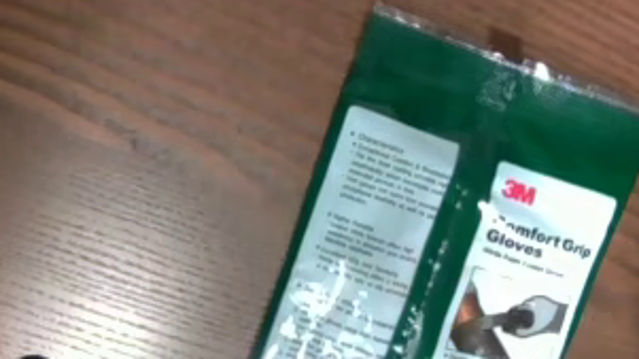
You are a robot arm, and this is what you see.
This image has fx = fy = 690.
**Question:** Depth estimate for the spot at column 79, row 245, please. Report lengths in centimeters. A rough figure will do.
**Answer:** 30

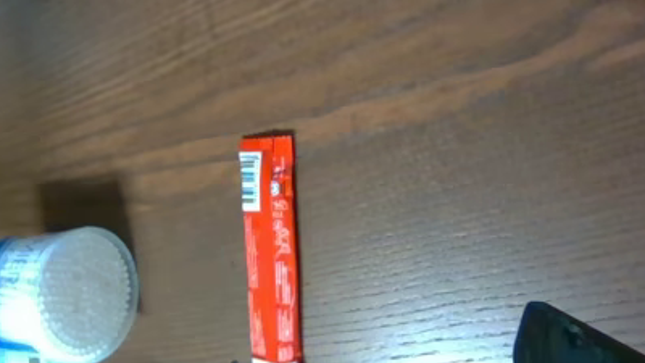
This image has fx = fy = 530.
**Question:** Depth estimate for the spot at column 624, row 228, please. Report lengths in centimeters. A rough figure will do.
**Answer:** 24

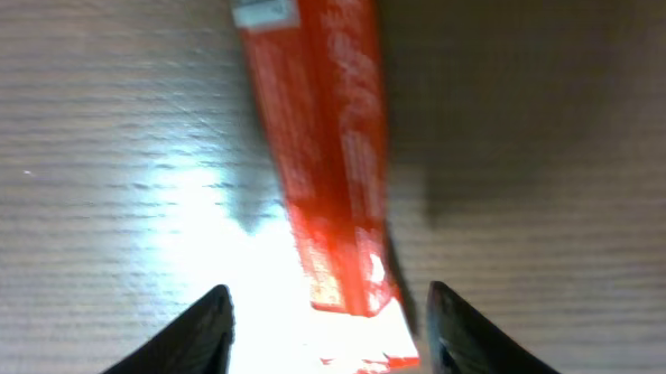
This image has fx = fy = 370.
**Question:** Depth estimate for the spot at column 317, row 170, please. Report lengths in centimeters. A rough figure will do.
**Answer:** 9

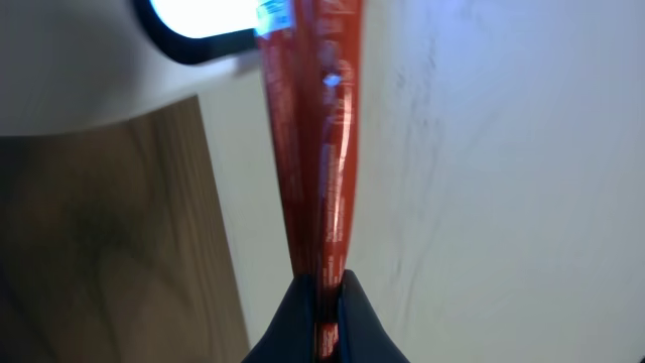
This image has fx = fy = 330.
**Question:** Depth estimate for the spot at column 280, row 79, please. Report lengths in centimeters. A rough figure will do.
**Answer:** 8

